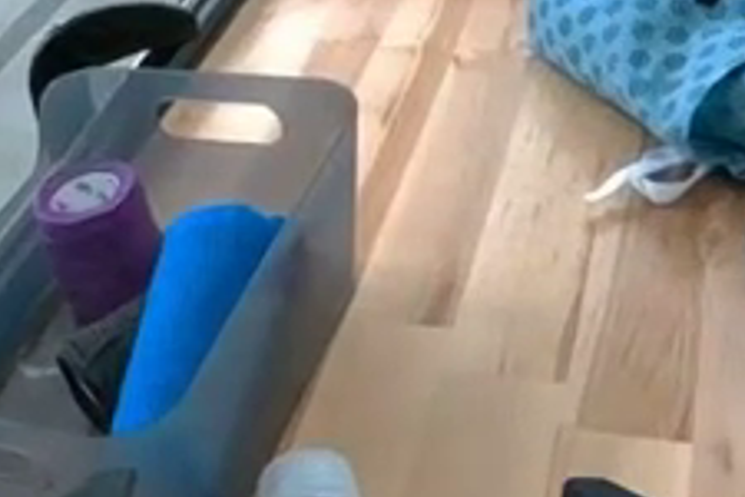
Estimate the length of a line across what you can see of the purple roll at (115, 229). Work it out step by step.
Actual span ~ 4.4 cm
Edges: (50, 256), (152, 215)
Apparent span = sqrt((152 - 50)**2 + (256 - 215)**2) = 110 px
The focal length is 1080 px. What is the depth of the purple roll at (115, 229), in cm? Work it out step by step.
Distance = focal length * actual span / apparent span = 1080 * 4.4 / 110 = 43.2 cm
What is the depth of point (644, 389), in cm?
38.4
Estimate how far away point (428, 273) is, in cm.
45.1
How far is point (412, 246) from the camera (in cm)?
46.6
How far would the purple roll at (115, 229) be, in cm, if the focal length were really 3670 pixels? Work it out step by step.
Distance = focal length * actual span / apparent span = 3670 * 4.4 / 110 = 146.8 cm
